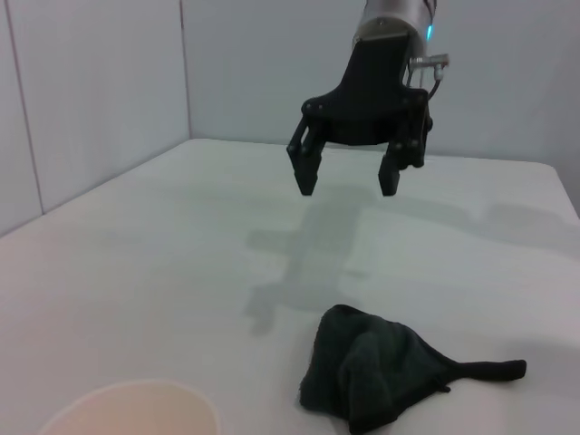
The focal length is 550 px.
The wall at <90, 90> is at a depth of 0.693m.
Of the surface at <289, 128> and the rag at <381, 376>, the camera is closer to the rag at <381, 376>.
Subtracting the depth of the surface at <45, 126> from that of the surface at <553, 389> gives -0.257m.
